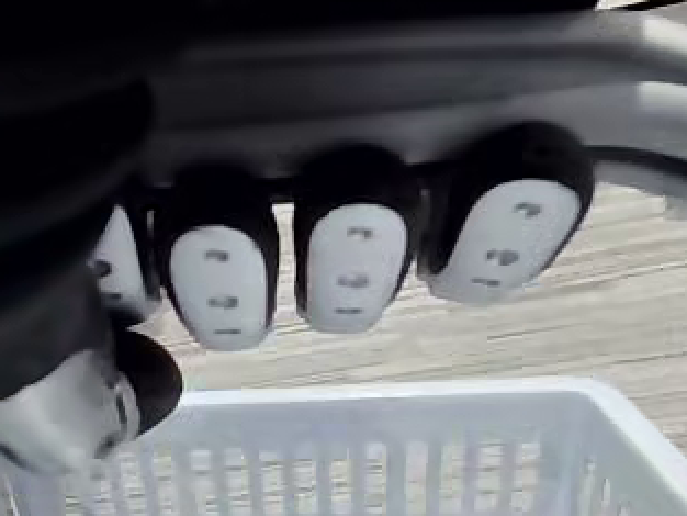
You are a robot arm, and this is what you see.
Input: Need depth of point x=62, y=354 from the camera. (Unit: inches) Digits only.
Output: 2.8
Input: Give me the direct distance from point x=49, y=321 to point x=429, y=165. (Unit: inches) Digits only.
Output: 1.8
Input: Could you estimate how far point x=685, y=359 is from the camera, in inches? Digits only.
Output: 42.6
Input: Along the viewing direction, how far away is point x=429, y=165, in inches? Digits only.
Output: 3.2
